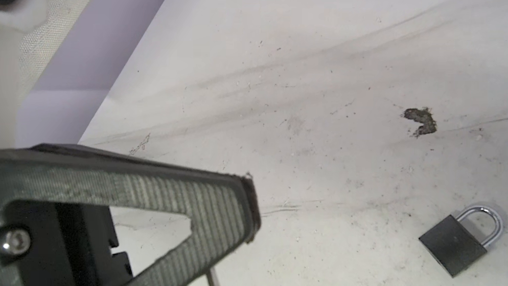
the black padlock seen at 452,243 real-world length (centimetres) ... 5.2
